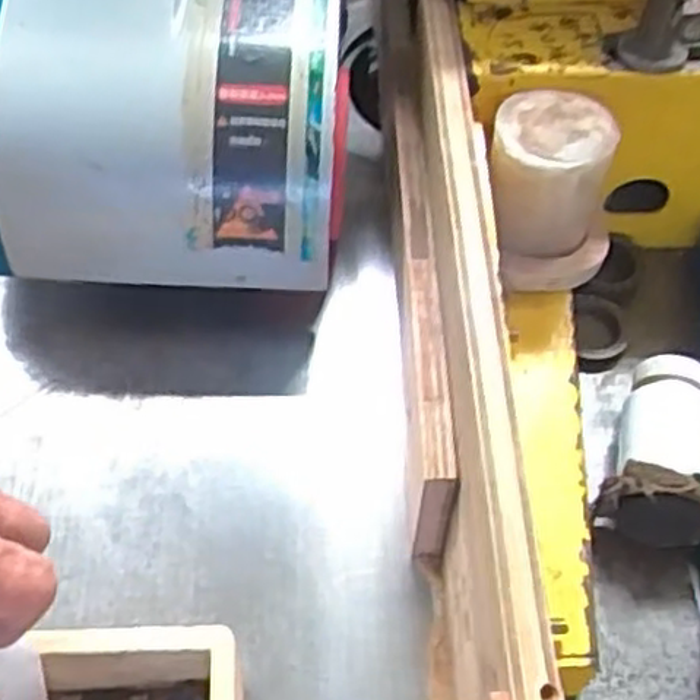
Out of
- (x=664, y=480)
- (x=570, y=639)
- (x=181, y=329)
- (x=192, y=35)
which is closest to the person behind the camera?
(x=570, y=639)

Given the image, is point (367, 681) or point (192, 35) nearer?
point (367, 681)

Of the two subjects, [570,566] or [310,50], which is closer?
[570,566]

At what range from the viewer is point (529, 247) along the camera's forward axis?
1.803ft

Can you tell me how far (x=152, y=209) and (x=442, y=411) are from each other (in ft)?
0.66

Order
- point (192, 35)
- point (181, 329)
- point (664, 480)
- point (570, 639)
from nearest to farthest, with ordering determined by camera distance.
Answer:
1. point (570, 639)
2. point (664, 480)
3. point (192, 35)
4. point (181, 329)

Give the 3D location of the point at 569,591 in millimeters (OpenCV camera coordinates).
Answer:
(103, 113, 459)

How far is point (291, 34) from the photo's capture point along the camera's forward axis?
0.55 metres

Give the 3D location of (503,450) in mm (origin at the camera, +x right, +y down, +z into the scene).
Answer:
(62, 41, 394)

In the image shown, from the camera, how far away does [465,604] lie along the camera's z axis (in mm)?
438

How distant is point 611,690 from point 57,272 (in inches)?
14.83

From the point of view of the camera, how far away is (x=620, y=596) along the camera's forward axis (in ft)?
1.66

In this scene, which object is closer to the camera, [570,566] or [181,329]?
[570,566]

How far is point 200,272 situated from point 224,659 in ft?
0.77

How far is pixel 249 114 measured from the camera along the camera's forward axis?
51.6 cm

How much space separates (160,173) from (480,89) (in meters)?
0.18

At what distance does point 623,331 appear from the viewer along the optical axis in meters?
0.63

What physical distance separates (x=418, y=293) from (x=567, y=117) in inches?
4.78

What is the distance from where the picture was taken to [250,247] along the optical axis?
0.55m

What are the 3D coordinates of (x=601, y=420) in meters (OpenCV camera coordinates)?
(0.146, 0.041, 0.569)

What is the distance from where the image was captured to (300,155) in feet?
1.72

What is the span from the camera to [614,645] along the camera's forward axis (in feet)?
1.61

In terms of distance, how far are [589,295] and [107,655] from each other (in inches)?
14.25
